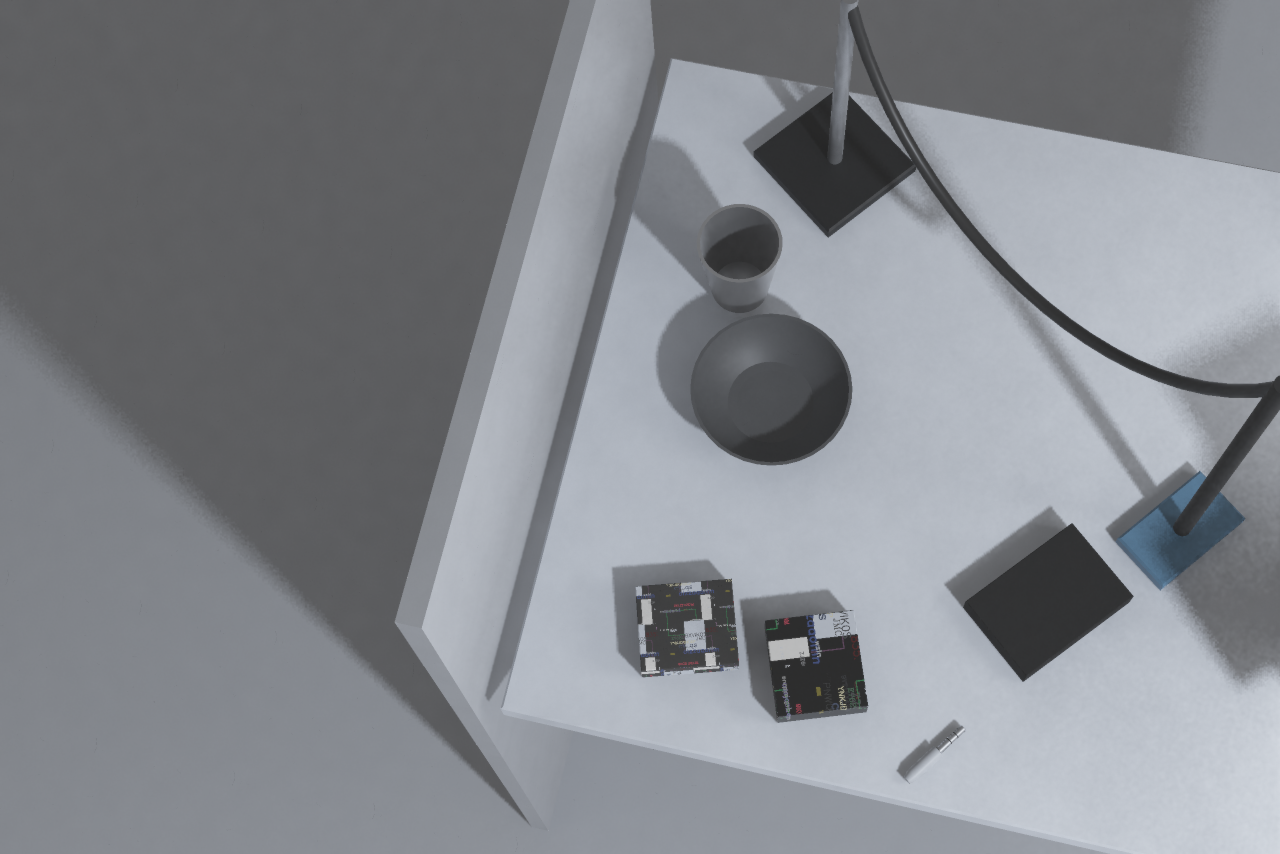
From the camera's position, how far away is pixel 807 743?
173.4cm

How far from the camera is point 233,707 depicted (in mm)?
2478

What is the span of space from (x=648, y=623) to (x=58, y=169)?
1.348 meters

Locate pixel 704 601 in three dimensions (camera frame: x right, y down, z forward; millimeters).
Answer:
(55, 148, 1751)

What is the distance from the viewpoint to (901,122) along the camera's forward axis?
1.708 metres

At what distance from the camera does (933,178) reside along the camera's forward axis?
67.93 inches

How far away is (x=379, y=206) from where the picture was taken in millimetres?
2686

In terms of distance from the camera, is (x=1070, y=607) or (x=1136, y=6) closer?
(x=1070, y=607)

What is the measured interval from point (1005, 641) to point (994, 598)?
3.8 centimetres

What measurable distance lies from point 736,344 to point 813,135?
22.1 centimetres

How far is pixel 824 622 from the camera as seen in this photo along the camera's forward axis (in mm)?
1738

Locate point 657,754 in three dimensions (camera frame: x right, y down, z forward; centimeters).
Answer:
(2.1, 38.7, 243.5)

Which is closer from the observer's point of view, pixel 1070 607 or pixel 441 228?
pixel 1070 607

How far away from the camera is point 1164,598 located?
1.760m

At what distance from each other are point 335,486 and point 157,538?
0.228m

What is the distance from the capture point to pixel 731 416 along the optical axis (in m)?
1.827
